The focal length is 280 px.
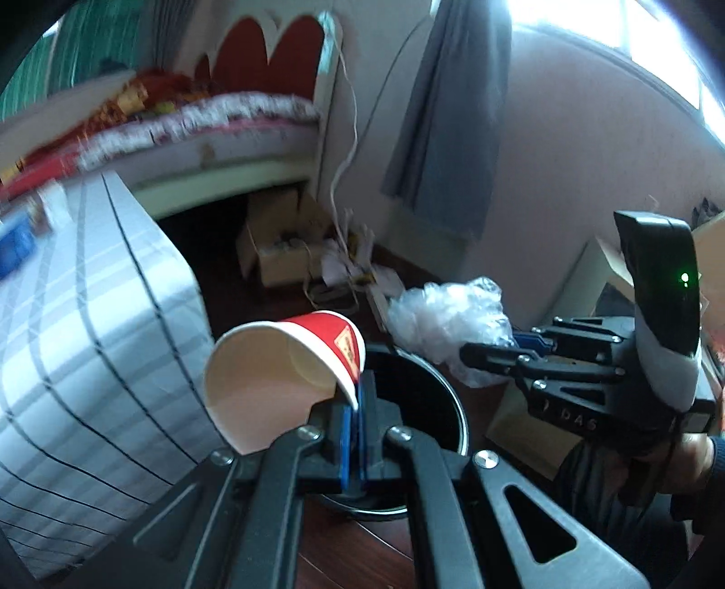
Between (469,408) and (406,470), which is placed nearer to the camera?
(406,470)

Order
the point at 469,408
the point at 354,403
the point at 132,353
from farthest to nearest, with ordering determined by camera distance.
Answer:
the point at 469,408, the point at 132,353, the point at 354,403

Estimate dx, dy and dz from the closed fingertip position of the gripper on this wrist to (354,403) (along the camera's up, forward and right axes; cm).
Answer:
(-0.1, -3.1, 0.1)

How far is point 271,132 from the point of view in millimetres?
693

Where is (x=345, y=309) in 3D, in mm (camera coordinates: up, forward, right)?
(-3, 796, -24)

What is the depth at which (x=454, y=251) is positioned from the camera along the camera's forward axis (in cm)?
79.3

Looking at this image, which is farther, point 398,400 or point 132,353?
point 398,400

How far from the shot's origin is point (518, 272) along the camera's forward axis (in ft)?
2.240

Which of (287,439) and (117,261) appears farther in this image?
(117,261)

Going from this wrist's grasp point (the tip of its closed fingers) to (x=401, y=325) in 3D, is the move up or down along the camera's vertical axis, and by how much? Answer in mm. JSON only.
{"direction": "up", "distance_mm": 24}

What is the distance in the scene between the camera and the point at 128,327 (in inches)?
4.79

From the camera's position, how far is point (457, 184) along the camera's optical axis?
20.94 inches

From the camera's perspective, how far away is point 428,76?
17.77 inches

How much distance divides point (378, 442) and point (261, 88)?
1.346m

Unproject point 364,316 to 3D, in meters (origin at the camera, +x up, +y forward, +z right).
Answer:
(-0.022, 0.785, 0.029)

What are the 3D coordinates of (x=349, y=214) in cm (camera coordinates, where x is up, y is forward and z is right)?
(33.8, 95.1, -1.7)

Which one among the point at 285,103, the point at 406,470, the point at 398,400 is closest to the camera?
the point at 406,470

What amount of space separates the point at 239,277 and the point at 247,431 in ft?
2.608

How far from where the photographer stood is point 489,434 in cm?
53.5

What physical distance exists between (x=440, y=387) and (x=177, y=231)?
104.2 centimetres

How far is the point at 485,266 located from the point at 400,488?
0.794 metres

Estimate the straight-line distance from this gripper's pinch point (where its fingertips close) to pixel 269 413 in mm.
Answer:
51

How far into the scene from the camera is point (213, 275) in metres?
0.828

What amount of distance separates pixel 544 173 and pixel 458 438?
649mm

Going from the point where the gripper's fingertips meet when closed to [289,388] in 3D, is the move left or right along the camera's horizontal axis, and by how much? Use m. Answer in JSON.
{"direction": "left", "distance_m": 0.036}

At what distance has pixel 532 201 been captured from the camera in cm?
57.0

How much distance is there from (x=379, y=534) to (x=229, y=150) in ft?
3.159
